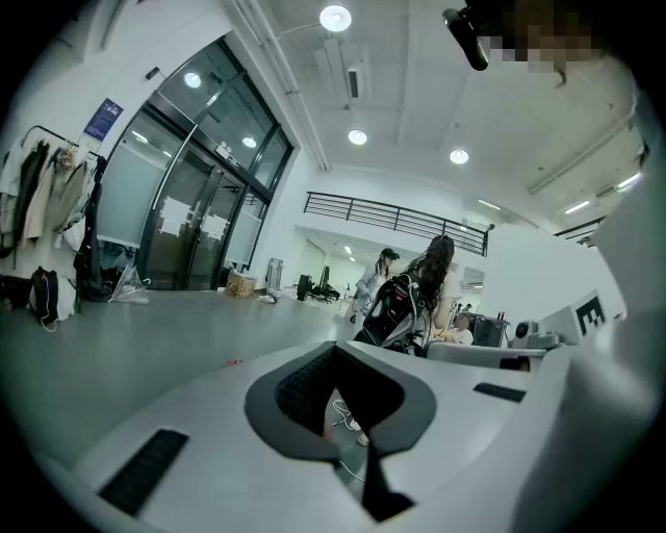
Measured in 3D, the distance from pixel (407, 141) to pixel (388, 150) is 0.7 metres.
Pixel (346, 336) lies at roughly 3.0 metres from the camera.
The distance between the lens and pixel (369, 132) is 3.9 metres.
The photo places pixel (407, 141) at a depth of 3.7 metres.
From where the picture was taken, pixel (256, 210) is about 3.9 metres away.
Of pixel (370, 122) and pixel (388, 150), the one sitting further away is pixel (388, 150).
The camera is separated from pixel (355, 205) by 5.0 metres.
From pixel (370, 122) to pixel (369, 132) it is 0.4 metres.
